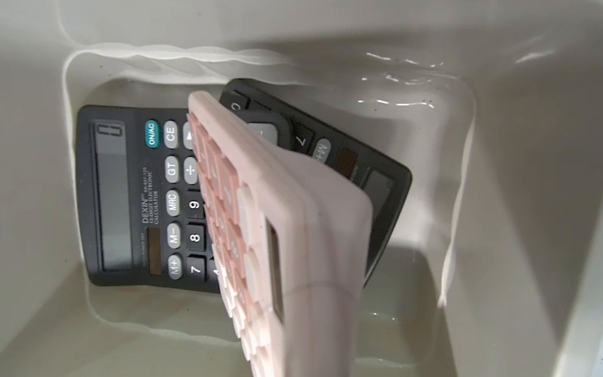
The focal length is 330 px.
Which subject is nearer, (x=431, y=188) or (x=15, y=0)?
(x=15, y=0)

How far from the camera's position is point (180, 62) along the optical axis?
234 millimetres

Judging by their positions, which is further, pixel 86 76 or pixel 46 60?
pixel 86 76

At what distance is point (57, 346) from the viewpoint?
218 mm

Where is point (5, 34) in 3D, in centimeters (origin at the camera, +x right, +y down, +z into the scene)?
(-14.6, -7.0, 17.8)

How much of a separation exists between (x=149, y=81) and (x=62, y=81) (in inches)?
1.99

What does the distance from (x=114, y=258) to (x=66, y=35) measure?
0.132 metres

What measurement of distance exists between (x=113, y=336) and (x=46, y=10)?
19.4 centimetres

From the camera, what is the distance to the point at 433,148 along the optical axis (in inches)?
9.21

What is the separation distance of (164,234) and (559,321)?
224 mm

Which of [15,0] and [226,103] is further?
[226,103]

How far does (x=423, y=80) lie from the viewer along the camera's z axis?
228mm

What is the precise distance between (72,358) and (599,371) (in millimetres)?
391

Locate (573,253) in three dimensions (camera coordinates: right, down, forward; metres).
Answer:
(0.092, 0.021, 0.103)

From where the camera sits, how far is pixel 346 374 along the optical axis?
0.059 meters

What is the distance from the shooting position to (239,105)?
0.735ft

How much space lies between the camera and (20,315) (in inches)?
8.05

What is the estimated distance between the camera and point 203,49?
0.736 ft

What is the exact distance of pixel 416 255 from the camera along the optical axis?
248mm

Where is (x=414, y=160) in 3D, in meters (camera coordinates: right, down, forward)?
(0.083, -0.019, 0.237)

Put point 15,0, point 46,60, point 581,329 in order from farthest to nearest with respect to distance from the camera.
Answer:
point 46,60 → point 15,0 → point 581,329

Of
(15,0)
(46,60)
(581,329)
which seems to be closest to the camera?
(581,329)

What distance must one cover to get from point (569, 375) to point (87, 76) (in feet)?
0.971
